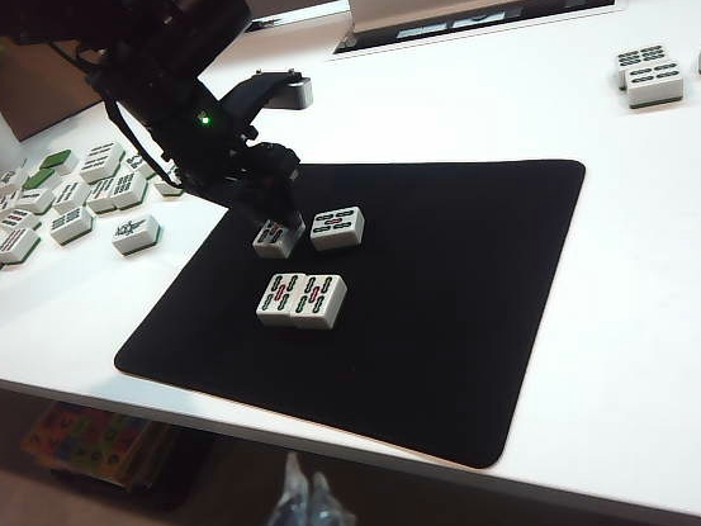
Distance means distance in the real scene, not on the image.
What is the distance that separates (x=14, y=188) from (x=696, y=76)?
0.924m

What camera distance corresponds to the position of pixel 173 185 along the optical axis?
1.749ft

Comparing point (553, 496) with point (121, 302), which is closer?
point (553, 496)

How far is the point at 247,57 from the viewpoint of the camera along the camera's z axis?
0.954 meters

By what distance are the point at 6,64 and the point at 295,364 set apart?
0.859 metres

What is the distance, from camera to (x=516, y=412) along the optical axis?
14.27 inches

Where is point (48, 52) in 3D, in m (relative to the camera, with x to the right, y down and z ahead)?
(-0.512, -0.357, 0.997)

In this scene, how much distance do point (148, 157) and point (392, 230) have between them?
8.97 inches

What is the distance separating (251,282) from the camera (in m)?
0.546

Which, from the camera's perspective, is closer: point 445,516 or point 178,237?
point 178,237

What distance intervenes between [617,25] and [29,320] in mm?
719

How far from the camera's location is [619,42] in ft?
1.987

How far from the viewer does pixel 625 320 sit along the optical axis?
378 millimetres

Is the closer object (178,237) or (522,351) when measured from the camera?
(522,351)

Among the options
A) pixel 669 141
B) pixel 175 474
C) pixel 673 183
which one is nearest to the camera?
pixel 673 183

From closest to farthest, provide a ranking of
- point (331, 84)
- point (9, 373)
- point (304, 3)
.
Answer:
point (9, 373)
point (331, 84)
point (304, 3)

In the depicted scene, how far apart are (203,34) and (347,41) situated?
0.478 meters

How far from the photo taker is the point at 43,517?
4.742ft

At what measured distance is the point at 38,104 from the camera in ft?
3.426

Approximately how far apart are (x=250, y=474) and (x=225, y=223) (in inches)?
34.35

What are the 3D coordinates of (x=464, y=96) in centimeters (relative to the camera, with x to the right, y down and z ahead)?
(12.7, -18.5, 64.2)

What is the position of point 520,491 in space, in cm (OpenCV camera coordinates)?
(10.1, 13.5, 34.0)

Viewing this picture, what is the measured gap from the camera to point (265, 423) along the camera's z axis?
1.414 ft
